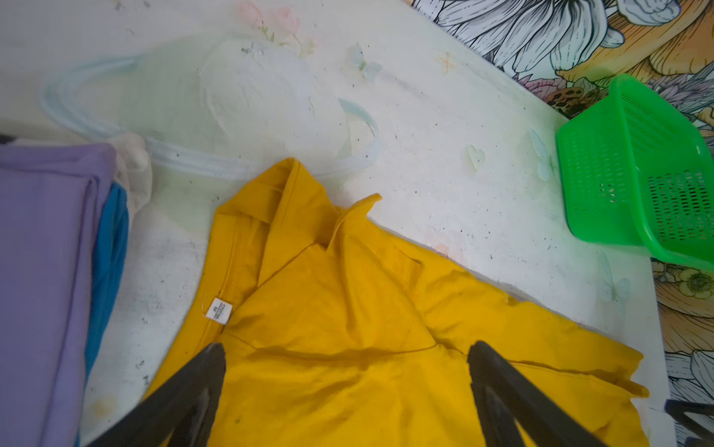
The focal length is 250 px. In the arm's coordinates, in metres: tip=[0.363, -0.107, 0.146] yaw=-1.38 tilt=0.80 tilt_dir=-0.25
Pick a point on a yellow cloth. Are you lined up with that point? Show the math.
Yellow cloth: at (360, 317)
Going straight down, the gripper lands at: (283, 316)
Offset right in the picture ~ 0.071 m
Offset up in the picture ~ -0.005 m
Picture right, in the arm's axes = (cos(yaw), sin(yaw)) = (cos(-1.38), sin(-1.38)) = (0.190, -0.982)
Picture up, in the arm's axes = (-sin(yaw), cos(yaw)) = (0.982, 0.190)
Move = offset right * picture right + offset up * picture up = 0.071 * (0.190, -0.982) + (-0.005) * (0.982, 0.190) = (0.009, -0.071) m
Goal = tip + move = (0.363, -0.107) + (0.009, -0.071) = (0.372, -0.178) m
Distance to move = sqrt(0.009**2 + (-0.071)**2) = 0.072 m
Lined up (within 0.02 m)? 0.072 >= 0.02, so no
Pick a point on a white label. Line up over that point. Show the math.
White label: at (219, 312)
Going straight down, the gripper lands at: (283, 316)
Offset right in the picture ~ -0.048 m
Offset up in the picture ~ 0.005 m
Picture right, in the arm's axes = (cos(yaw), sin(yaw)) = (cos(-1.38), sin(-1.38)) = (0.190, -0.982)
Picture up, in the arm's axes = (-sin(yaw), cos(yaw)) = (0.982, 0.190)
Move = offset right * picture right + offset up * picture up = -0.048 * (0.190, -0.982) + 0.005 * (0.982, 0.190) = (-0.004, 0.048) m
Goal = tip + move = (0.363, -0.107) + (-0.004, 0.048) = (0.359, -0.059) m
Distance to move = sqrt((-0.004)**2 + 0.048**2) = 0.048 m
Already lined up (within 0.02 m)? 0.048 >= 0.02, so no
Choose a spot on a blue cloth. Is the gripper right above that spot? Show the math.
Blue cloth: at (112, 235)
Going straight down, the gripper lands at: (283, 316)
Offset right in the picture ~ -0.108 m
Offset up in the picture ~ 0.052 m
Picture right, in the arm's axes = (cos(yaw), sin(yaw)) = (cos(-1.38), sin(-1.38)) = (0.190, -0.982)
Picture up, in the arm's axes = (-sin(yaw), cos(yaw)) = (0.982, 0.190)
Move = offset right * picture right + offset up * picture up = -0.108 * (0.190, -0.982) + 0.052 * (0.982, 0.190) = (0.031, 0.116) m
Goal = tip + move = (0.363, -0.107) + (0.031, 0.116) = (0.394, 0.009) m
Distance to move = sqrt(0.031**2 + 0.116**2) = 0.120 m
Lined up (within 0.02 m)? 0.120 >= 0.02, so no
